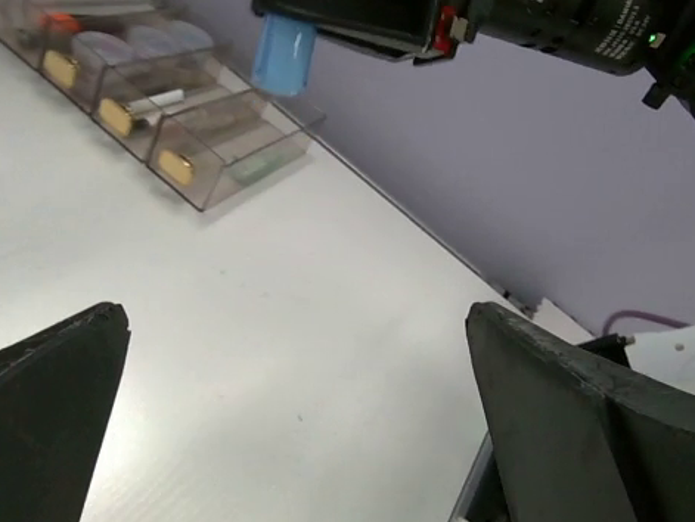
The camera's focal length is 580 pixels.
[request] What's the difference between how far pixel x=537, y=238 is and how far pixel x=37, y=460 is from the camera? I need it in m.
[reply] 0.653
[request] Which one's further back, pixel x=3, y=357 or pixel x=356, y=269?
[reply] pixel x=356, y=269
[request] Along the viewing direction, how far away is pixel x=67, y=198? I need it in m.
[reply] 0.487
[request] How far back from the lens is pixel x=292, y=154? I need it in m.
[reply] 0.697
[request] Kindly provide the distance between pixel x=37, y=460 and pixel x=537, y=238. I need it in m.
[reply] 0.722
